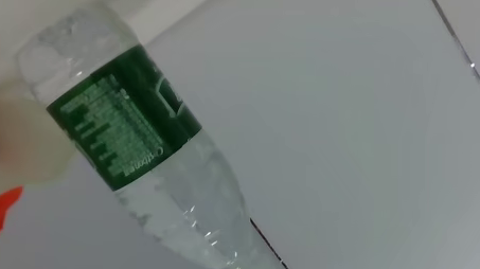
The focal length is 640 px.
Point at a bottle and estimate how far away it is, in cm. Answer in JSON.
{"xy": [86, 68], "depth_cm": 30.9}
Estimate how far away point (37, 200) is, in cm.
69.3
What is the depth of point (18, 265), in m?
0.64
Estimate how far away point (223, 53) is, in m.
0.88
